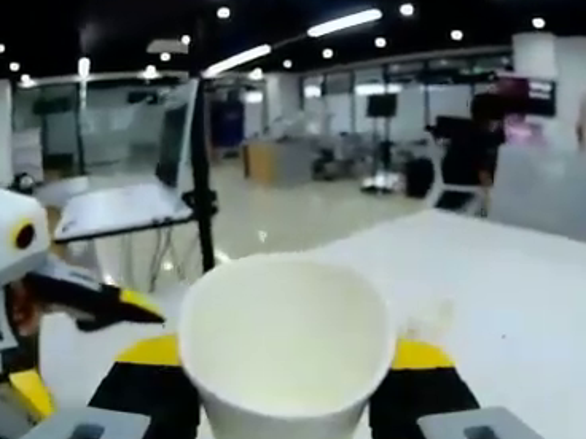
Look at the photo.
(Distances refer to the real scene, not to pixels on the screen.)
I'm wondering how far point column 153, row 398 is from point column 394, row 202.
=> Roughly 4.71 m in a straight line.
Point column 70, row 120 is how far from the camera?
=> About 5.27 m from the camera.
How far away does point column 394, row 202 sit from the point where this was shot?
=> Roughly 4.54 m.
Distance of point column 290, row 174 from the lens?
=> Approximately 5.60 m.
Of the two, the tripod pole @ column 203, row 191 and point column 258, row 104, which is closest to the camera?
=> I'd say the tripod pole @ column 203, row 191.
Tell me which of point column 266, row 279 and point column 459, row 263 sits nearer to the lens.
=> Point column 266, row 279 is closer to the camera.
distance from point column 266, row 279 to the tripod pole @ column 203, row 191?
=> roughly 0.69 m
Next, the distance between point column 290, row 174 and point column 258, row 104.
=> That's roughly 1.44 m.
